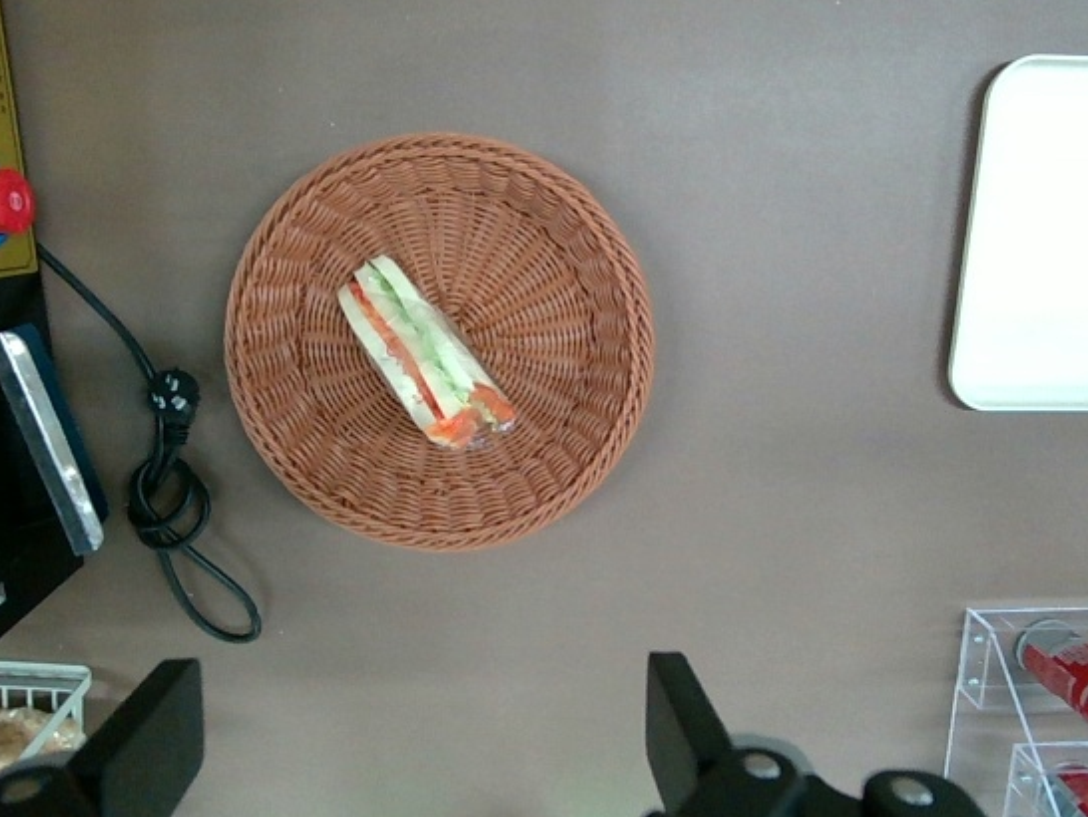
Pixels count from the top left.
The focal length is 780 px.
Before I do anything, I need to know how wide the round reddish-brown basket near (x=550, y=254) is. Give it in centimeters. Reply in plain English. The real width of the round reddish-brown basket near (x=550, y=254) is roughly 29.7 cm.
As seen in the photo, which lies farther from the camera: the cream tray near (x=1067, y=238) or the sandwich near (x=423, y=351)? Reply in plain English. From the camera's viewpoint, the farther of the cream tray near (x=1067, y=238) and the sandwich near (x=423, y=351) is the cream tray.
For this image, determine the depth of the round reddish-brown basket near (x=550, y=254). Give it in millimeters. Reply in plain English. The z-distance from the camera to the round reddish-brown basket near (x=550, y=254) is 566 mm.
